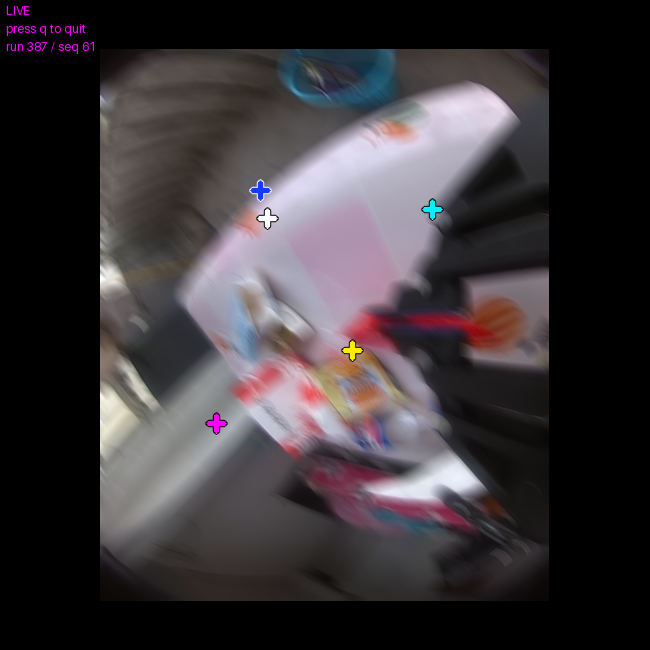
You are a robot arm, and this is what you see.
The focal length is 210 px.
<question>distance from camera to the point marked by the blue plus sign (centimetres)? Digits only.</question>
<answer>74.0</answer>
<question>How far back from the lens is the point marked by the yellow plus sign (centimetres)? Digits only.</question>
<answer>26.3</answer>
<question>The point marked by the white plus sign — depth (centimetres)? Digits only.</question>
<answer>20.7</answer>
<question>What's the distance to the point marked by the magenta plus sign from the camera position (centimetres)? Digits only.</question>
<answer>80.1</answer>
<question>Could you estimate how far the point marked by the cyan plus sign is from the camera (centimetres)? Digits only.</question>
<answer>12.5</answer>
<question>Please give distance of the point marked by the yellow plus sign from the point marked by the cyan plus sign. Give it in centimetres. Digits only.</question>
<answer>18.8</answer>
